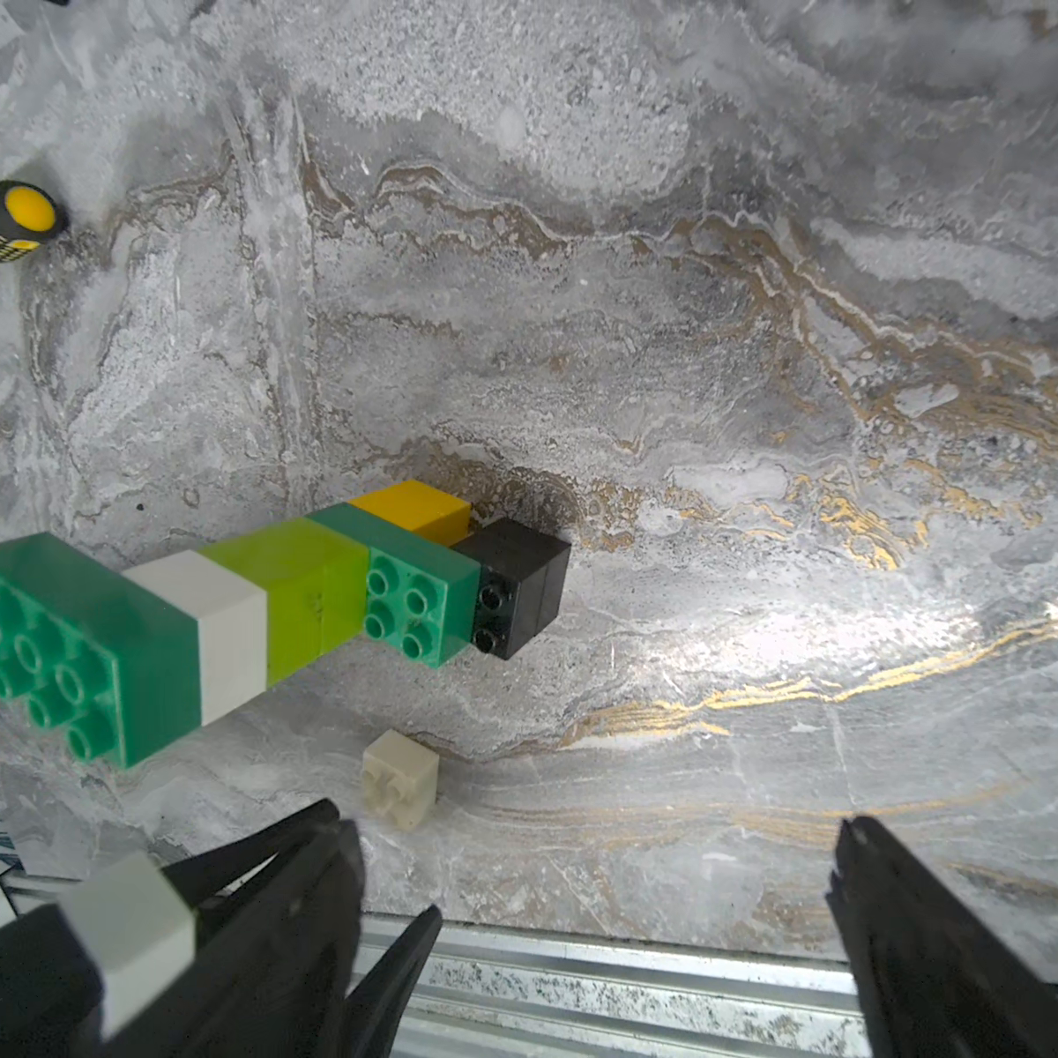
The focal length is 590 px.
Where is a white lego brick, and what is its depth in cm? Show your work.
Pixel: (184, 578)
Edges: (179, 553), (253, 696)
Apparent span = sqrt((253 - 179)^2 + (696 - 553)^2) = 161 px
Physical span ≈ 4.5 cm
Distance from the camera = focal length * physical span / apparent span = 590 * 4.5 / 161 = 16.5 cm
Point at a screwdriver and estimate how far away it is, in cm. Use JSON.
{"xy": [2, 226], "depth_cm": 28.8}
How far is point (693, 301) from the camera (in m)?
0.193
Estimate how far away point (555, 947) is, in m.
0.293
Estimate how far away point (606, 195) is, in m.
0.196
